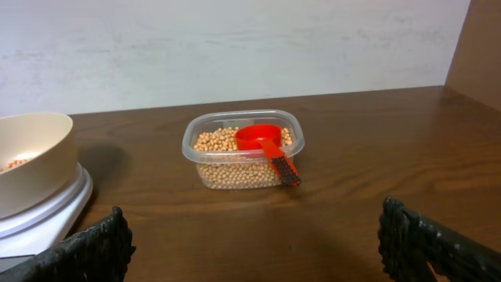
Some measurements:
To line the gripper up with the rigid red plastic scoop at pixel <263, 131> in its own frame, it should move 2.0 cm to the right and 7.2 cm down.
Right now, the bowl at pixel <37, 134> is 40.4 cm from the gripper tips.
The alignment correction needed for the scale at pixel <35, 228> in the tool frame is 24.0 cm to the left and 13.8 cm down.
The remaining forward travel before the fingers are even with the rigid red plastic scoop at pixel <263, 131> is 26.9 cm.
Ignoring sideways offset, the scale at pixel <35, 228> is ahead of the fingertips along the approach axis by 14.3 cm.
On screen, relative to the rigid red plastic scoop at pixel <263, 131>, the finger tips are lower.
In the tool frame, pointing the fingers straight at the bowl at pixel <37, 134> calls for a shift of 30.4 cm to the left and 7.1 cm down.
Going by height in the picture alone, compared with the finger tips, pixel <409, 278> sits lower.
